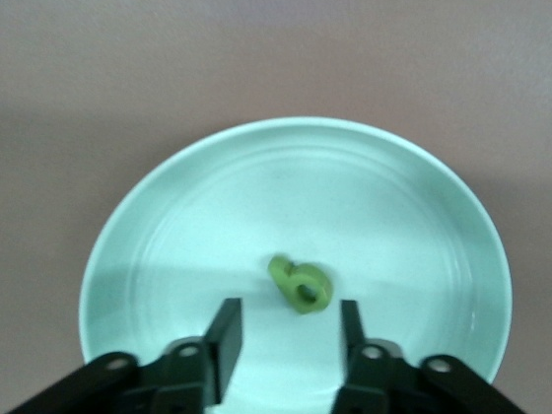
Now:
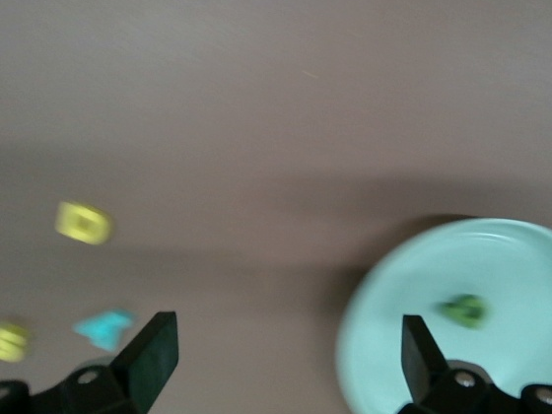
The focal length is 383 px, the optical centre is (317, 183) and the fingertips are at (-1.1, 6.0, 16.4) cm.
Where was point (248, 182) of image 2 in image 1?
out of view
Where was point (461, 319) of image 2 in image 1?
[296, 303]
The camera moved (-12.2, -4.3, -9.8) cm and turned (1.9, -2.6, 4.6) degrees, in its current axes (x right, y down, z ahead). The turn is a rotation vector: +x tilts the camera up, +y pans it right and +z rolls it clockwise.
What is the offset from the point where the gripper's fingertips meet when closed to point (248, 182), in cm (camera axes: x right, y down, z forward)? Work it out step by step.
Match in image 1: out of view, so can't triangulate
Depth ≈ 27.2 cm
Right of the camera = (x - centre x) · depth / focal length = (248 - 317) · 27.2 / 383 = -4.9 cm
Down from the camera = (y - centre y) · depth / focal length = (182 - 183) · 27.2 / 383 = -0.1 cm
Offset = (right, down, depth) - fingertips = (-4.9, -0.1, 27.2) - (-1.1, 6.0, 16.4) = (-3.8, -6.1, 10.8) cm
Between the fingers? no
